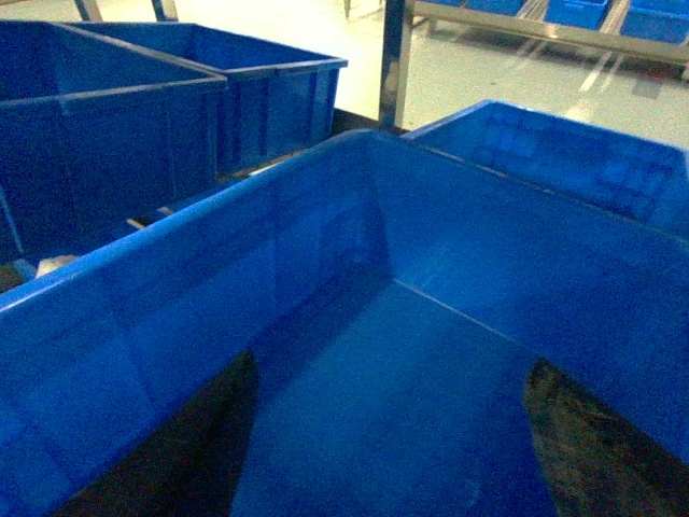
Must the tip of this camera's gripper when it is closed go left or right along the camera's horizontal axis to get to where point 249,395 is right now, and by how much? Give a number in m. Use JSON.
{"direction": "left", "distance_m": 0.031}

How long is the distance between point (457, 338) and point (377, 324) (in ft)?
0.267

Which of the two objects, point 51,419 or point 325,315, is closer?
point 51,419

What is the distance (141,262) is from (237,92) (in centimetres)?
49.4

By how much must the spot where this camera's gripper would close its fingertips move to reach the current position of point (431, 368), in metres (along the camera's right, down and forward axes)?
(0.065, 0.071, 0.302)

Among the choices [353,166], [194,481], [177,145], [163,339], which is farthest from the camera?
[177,145]

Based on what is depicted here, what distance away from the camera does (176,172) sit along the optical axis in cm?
60.6

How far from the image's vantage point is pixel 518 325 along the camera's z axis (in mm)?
427

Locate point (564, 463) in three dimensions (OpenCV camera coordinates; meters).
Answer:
(0.041, 0.038, 0.082)

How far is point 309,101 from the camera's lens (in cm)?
83.4

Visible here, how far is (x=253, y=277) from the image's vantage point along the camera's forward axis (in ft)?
1.162

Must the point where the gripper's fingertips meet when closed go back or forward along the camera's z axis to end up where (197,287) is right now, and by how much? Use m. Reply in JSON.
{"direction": "forward", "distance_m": 0.198}

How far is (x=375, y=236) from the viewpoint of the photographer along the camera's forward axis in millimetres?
476

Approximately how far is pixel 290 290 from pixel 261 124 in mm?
438

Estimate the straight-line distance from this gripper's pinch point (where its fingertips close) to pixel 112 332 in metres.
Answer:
0.216

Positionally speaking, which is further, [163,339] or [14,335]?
[163,339]

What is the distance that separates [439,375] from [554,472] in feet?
1.051

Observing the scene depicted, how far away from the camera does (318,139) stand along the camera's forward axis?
916mm

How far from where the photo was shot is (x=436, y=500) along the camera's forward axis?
0.311 metres

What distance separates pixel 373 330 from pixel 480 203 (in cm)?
16.0

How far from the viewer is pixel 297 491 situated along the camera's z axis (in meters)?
0.308

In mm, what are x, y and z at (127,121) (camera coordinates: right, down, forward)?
(-268, -177, 510)

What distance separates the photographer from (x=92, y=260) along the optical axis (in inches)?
9.13

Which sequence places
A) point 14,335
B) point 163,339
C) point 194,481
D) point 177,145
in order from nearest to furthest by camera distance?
point 194,481, point 14,335, point 163,339, point 177,145

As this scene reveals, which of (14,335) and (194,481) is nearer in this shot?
(194,481)

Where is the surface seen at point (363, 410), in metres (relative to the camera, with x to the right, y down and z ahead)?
(0.009, 0.121, 0.365)
